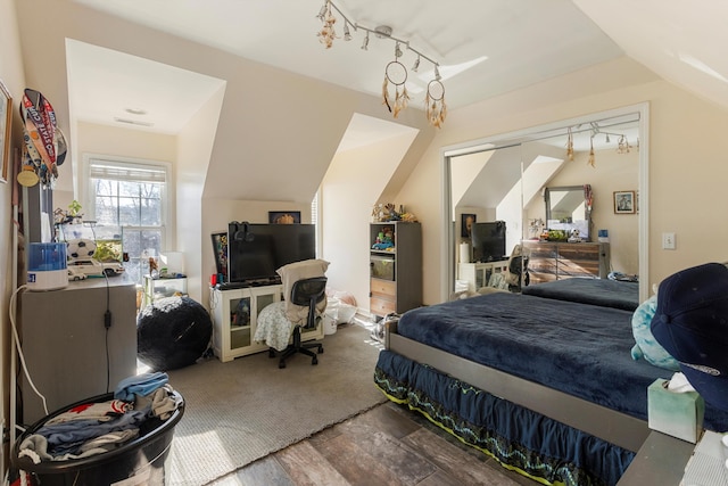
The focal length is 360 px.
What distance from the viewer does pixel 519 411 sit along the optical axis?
6.09 feet

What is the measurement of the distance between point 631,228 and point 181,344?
158 inches

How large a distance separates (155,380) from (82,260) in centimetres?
140

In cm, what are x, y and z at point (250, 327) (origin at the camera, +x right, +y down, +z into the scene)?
(-115, 85, 361)

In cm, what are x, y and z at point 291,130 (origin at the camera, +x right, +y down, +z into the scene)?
(-73, -114, 359)

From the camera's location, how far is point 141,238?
4.29 metres

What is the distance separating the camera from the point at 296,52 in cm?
277

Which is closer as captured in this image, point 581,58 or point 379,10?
point 379,10

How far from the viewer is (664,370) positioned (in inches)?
61.6

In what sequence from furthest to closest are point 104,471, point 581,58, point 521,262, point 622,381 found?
point 521,262 → point 581,58 → point 622,381 → point 104,471

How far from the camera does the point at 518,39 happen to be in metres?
2.53

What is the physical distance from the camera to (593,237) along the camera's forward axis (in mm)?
3244

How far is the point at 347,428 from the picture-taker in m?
2.29

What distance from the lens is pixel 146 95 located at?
10.4 feet

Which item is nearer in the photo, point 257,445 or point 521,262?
point 257,445

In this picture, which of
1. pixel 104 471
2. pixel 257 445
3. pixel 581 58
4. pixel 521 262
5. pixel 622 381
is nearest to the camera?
pixel 104 471

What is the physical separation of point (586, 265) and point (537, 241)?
19.3 inches

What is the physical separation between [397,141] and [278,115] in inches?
65.2

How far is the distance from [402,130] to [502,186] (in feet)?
4.44

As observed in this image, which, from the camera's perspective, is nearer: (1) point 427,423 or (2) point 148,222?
(1) point 427,423

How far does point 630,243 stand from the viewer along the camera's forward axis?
118 inches

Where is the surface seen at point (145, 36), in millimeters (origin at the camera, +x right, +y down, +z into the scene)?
(-1529, -1438, 2482)

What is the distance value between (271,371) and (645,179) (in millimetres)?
3526
